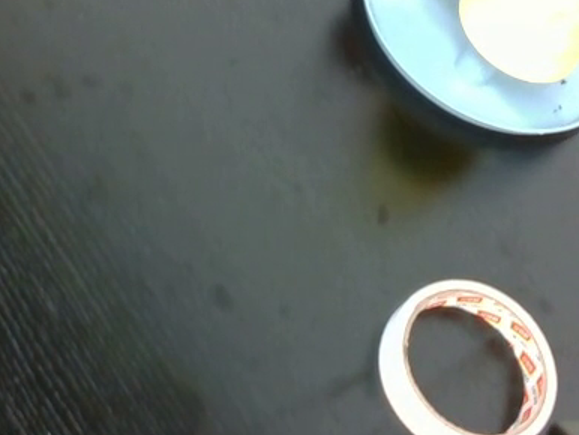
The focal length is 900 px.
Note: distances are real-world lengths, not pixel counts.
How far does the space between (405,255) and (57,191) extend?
0.191 meters

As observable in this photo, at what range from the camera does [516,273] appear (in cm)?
52.4

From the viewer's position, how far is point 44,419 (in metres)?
0.400

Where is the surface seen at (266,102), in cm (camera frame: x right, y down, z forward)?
(-1.3, -6.6, 51.7)

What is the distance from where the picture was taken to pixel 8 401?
39.8cm

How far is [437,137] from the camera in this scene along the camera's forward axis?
21.57 inches

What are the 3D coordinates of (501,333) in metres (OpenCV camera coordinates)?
(0.115, 0.064, 0.502)

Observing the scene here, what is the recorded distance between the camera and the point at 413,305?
18.49 inches

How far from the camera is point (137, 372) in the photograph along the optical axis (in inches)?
16.69

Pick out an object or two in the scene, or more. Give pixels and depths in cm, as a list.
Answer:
- stand [474,92]: 56.9 cm

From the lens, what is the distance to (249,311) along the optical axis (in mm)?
458

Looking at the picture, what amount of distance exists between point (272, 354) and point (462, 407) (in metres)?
0.105

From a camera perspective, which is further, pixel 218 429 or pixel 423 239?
pixel 423 239

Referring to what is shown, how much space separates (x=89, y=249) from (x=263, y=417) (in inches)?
4.67

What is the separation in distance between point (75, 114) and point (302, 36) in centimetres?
15.1

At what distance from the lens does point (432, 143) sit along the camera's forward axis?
21.46 inches

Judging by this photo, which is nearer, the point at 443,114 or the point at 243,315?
the point at 243,315
